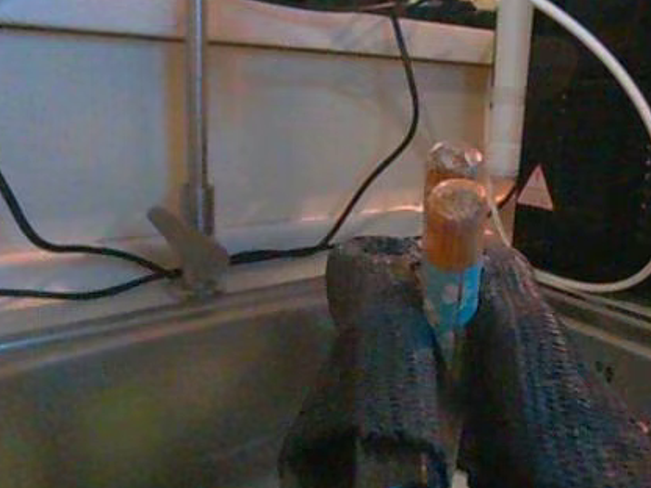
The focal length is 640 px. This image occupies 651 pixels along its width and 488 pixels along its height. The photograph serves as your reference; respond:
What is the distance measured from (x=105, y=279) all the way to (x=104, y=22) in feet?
0.639

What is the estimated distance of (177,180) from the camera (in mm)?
543

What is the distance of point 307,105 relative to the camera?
0.601 meters

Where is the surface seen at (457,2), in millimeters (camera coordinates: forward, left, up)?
(703, -151, 275)

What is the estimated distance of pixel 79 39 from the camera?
470mm

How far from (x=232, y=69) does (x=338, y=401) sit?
0.512 m

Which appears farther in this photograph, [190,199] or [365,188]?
[365,188]

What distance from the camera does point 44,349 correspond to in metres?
0.429

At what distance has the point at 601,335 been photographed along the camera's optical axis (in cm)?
48.7

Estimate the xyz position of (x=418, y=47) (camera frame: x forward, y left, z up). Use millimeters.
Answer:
(640, -96, 201)

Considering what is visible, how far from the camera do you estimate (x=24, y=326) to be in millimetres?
456

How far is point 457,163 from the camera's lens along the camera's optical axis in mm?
69

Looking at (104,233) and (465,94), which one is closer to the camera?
(104,233)

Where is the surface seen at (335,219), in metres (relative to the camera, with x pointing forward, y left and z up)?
(0.645, -0.011, 0.023)

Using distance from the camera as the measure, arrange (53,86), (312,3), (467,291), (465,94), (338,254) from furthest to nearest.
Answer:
(465,94) → (312,3) → (53,86) → (338,254) → (467,291)

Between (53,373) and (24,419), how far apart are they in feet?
0.106

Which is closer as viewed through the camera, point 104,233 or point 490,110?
point 104,233

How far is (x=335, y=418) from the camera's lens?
63 millimetres

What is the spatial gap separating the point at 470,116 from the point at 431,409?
71.4cm

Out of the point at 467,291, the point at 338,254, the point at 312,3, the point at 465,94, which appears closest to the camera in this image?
the point at 467,291

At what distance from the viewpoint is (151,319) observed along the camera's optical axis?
1.561 ft

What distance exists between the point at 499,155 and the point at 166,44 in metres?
0.333

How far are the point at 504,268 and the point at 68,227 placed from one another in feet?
1.565
